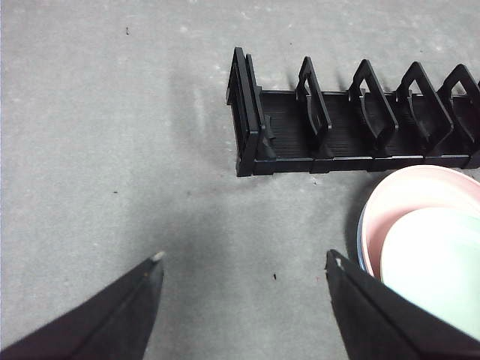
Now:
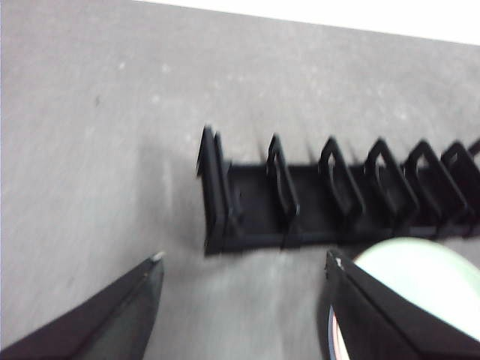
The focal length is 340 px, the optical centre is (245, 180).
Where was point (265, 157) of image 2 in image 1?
[295, 85]
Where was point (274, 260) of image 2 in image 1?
[303, 181]
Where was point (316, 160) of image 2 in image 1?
[347, 88]
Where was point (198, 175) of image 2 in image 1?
[228, 101]
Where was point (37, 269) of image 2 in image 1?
[83, 182]
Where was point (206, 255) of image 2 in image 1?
[238, 175]
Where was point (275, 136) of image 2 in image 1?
[307, 58]
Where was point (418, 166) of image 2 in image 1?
[453, 94]
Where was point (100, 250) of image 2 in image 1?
[139, 167]
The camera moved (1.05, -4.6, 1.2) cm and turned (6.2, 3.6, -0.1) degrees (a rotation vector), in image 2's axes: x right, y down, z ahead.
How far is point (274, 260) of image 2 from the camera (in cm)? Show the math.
Same point in image 1: (303, 181)
Lens distortion: small
Corrected for the turn = (303, 181) rotated by (-6.2, -3.6, 0.1) degrees = (281, 218)
Shift in y = 218 - 260 = -42 px
Pixels from centre = 218 - 180 = 38 px
Depth = (focal length * move down - pixels from centre * move ahead) / shift = (340 * (-4.6) - 38 * 1.2) / (-42) = (-1564 - 45.6) / (-42) = -1609.6 / (-42) = 38.3 cm
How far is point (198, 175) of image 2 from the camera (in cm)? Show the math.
Same point in image 1: (228, 101)
Lens distortion: small
Corrected for the turn = (228, 101) rotated by (-6.2, -3.6, 0.1) degrees = (207, 139)
Shift in y = 139 - 175 = -36 px
Pixels from centre = 139 - 180 = -41 px
Depth = (focal length * move down - pixels from centre * move ahead) / shift = (340 * (-4.6) - (-41) * 1.2) / (-36) = (-1564 - (-49.2)) / (-36) = -1514.8 / (-36) = 42.1 cm
